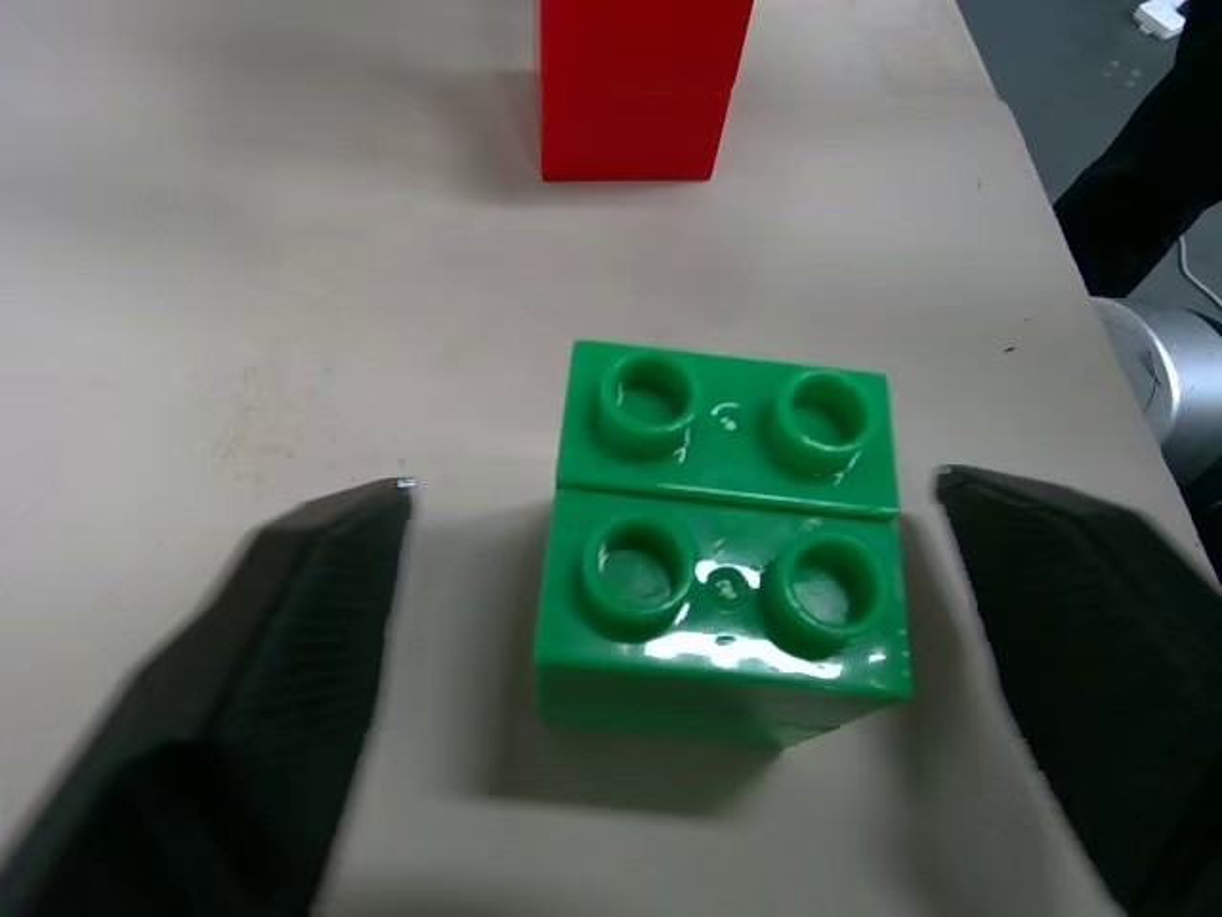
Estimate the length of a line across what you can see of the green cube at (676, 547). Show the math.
Actual size ≈ 3.5 cm
Opposite edges: (551, 533), (904, 573)
Size in the image = √((904 − 551)² + (573 − 533)²) = 355 px
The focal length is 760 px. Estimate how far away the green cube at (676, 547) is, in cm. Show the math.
Depth = focal length × actual size / size in the image = 760 × 3.5 / 355 = 7.5 cm
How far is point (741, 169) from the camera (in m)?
0.140
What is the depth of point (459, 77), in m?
0.145
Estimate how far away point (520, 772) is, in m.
0.089
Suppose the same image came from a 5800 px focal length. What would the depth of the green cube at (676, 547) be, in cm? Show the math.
Depth = focal length × actual size / size in the image = 5800 × 3.5 / 355 = 57.2 cm
